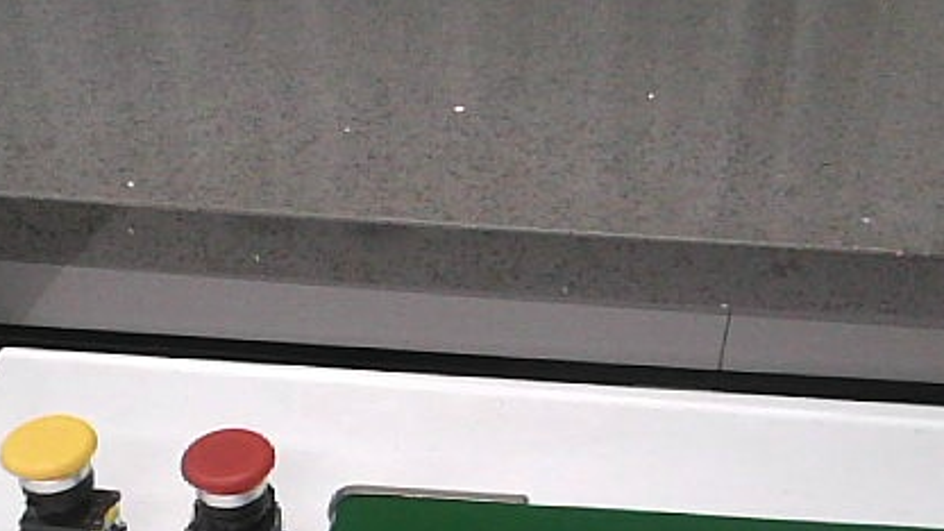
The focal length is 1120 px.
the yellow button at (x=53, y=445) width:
4 cm
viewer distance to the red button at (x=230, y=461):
46 cm
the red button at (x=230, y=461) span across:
4 cm
